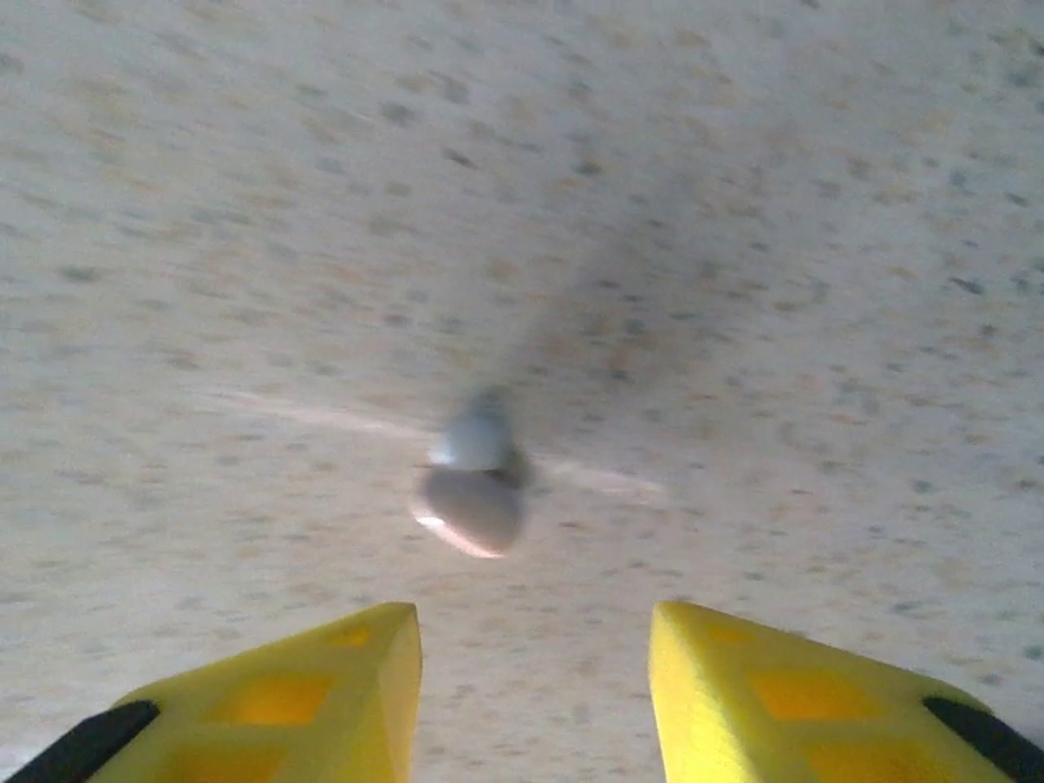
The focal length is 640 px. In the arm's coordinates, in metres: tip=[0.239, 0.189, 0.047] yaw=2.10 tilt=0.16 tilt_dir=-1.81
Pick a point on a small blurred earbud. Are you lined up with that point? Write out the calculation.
Small blurred earbud: pixel (475, 490)
Spot straight below the gripper: (554, 506)
Error right in the image ≈ -0.015 m
Error up in the image ≈ 0.003 m
Image right, in the arm's axes = (cos(yaw), sin(yaw)) = (cos(2.10), sin(2.10)) = (-0.505, 0.863)
Image up, in the arm's axes = (-sin(yaw), cos(yaw)) = (-0.863, -0.505)
Move = error right * image right + error up * image up = -0.015 * (-0.505, 0.863) + 0.003 * (-0.863, -0.505) = (0.005, -0.014) m
Target = tip + move = (0.239, 0.189) + (0.005, -0.014) = (0.244, 0.175) m
Length of the move = sqrt(0.005^2 + (-0.014)^2) = 0.015 m
Lined up (within 0.02 m)? 0.015 < 0.02, so yes
